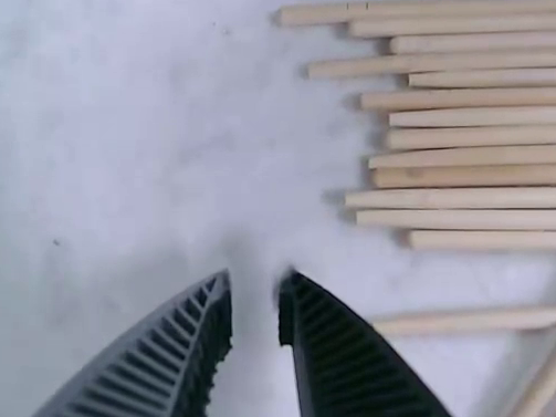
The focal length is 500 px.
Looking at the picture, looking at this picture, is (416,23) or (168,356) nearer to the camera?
(168,356)

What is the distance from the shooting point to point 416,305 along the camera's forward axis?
0.13 m

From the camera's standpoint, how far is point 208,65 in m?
0.14

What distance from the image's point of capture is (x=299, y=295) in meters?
0.13

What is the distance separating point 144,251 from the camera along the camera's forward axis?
0.13 metres

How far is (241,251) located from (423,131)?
0.183 ft

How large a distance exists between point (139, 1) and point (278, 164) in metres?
0.06

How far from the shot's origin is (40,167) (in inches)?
5.29

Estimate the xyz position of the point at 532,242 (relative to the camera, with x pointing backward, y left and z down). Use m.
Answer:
(-0.131, -0.063, 0.008)

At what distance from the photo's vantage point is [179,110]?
0.14 meters

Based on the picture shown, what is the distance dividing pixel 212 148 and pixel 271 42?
0.03 m

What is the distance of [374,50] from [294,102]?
0.03 m

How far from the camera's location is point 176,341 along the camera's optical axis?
4.07 inches

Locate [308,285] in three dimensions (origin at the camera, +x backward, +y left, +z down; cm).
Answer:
(-12.8, -0.8, 1.9)

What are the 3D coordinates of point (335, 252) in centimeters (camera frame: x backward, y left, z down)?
(-13.4, -1.5, 1.2)

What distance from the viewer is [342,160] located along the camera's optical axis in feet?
0.44

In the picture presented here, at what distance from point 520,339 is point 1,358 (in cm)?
13.5

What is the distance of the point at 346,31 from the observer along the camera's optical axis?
0.448 feet

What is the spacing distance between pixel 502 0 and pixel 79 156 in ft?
0.39
